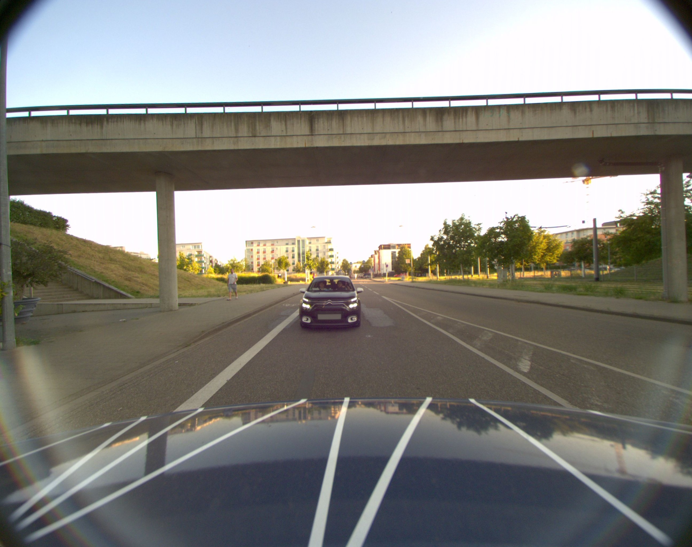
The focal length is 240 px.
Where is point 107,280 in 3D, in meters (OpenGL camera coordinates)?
(-15.31, -0.28, -15.51)

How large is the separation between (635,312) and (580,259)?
2765 cm

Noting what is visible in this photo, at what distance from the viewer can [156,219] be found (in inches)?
374

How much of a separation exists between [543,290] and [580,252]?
65.1ft

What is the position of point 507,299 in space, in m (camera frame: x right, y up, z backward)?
(8.65, -1.27, -13.10)

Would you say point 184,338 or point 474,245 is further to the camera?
point 474,245

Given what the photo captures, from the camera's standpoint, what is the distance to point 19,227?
55.0ft

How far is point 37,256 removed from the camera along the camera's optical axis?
8523 millimetres

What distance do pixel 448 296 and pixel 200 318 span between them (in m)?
13.9

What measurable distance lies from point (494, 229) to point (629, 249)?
50.0ft

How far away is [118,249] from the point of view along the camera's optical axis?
2265cm

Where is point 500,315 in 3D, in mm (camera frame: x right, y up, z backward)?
(5667, -1449, -9020)

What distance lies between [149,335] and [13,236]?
18.6 m

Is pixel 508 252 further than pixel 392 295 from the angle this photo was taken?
Yes

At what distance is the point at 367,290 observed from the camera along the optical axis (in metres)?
21.8

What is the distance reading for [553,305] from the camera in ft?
35.4

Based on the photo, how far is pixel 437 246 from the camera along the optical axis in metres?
29.3

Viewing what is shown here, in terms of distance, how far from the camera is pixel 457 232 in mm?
26408

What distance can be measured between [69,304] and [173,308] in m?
7.91

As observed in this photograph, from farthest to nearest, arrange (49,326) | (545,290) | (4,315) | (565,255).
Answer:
1. (565,255)
2. (545,290)
3. (49,326)
4. (4,315)

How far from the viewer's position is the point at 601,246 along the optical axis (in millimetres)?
28157

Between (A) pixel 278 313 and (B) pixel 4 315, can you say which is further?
(A) pixel 278 313

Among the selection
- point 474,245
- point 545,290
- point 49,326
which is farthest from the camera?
point 474,245
